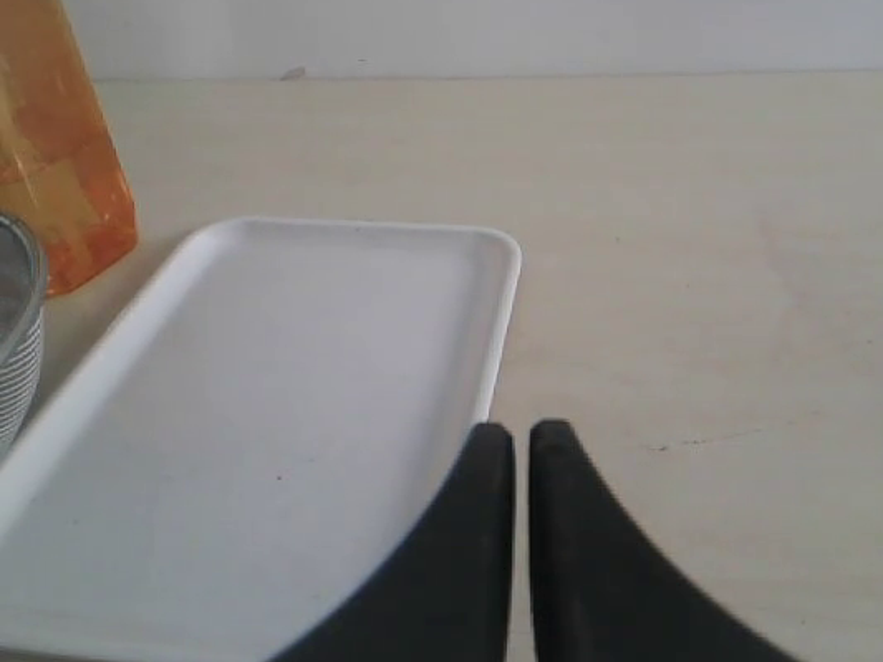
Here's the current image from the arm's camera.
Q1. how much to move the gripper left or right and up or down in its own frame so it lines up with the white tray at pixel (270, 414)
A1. left by 11.6cm / down by 12.8cm

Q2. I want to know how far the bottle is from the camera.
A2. approx. 44.5cm

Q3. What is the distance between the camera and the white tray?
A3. approx. 37.9cm

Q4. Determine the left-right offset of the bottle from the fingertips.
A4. left by 24.6cm

